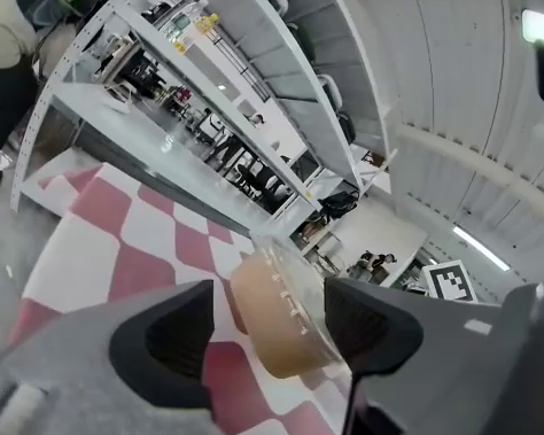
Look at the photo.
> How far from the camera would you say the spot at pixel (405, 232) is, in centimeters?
Approximately 433.1 centimeters
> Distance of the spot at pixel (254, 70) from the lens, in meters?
Approximately 1.052 meters
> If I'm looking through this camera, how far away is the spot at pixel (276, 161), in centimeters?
Approximately 93.1 centimeters
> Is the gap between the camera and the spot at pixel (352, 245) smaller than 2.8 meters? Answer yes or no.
No
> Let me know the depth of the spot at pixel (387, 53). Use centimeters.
Approximately 125.9 centimeters
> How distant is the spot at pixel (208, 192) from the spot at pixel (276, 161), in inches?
Approximately 16.8 inches
